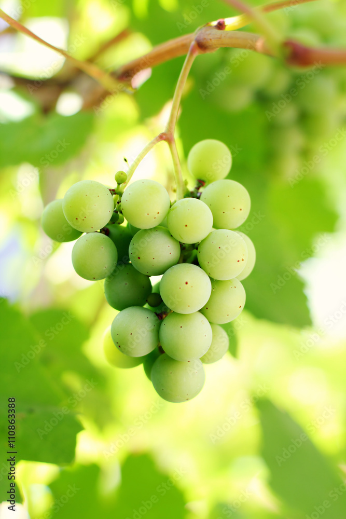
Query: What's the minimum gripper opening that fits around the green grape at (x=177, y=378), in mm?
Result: Something like 16 millimetres.
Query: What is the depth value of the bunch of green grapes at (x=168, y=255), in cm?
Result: Approximately 15.1 centimetres.
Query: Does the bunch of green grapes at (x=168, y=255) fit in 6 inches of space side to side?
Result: Yes
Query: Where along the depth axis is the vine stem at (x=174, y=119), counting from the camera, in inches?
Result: The vine stem at (x=174, y=119) sits about 6.4 inches away.
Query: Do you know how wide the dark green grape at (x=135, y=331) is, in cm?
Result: That'd be about 1.5 centimetres.
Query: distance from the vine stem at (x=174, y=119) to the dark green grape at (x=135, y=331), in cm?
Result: Close to 6.9 centimetres.
